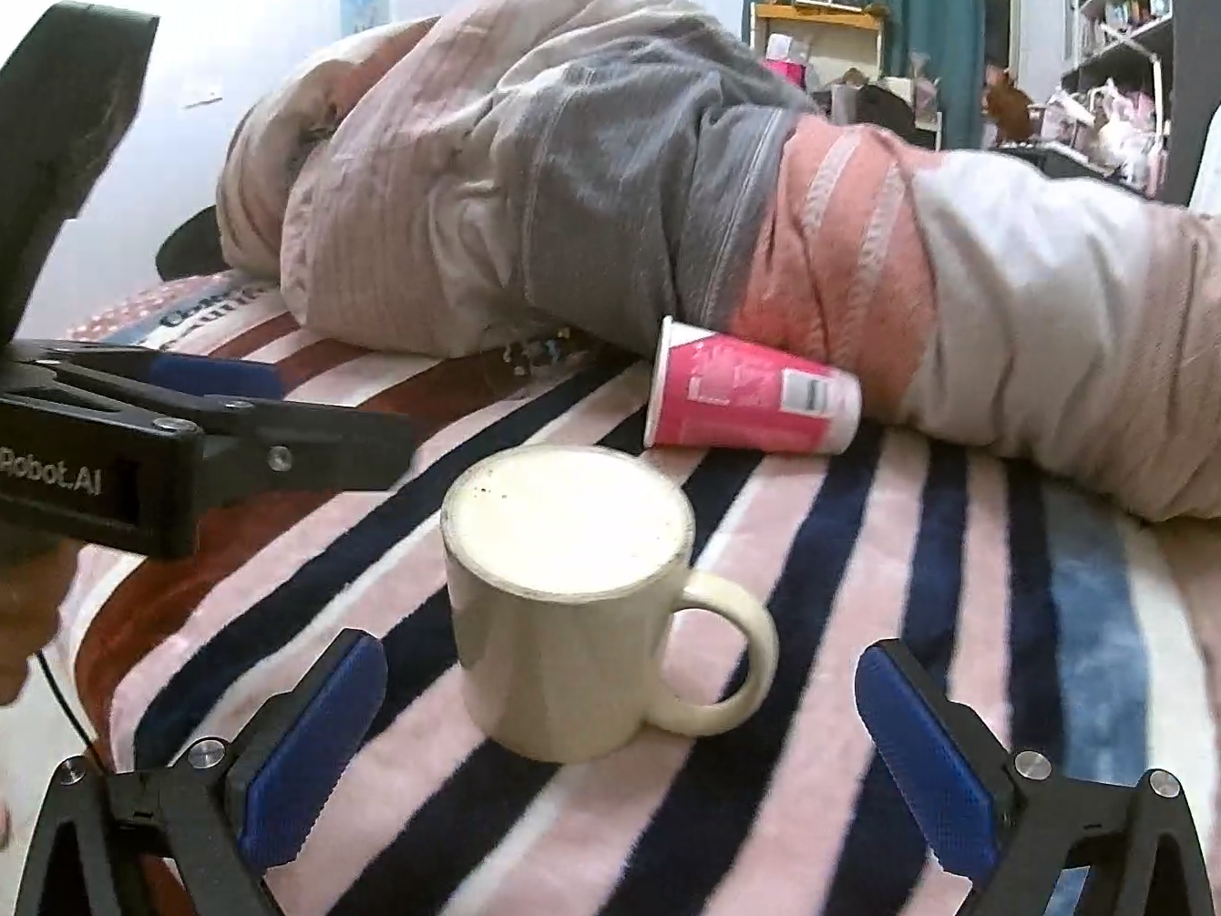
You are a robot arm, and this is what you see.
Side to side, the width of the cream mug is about 0.083 m.
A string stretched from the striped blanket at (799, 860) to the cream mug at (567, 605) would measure 0.126 m.
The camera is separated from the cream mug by 0.149 m.
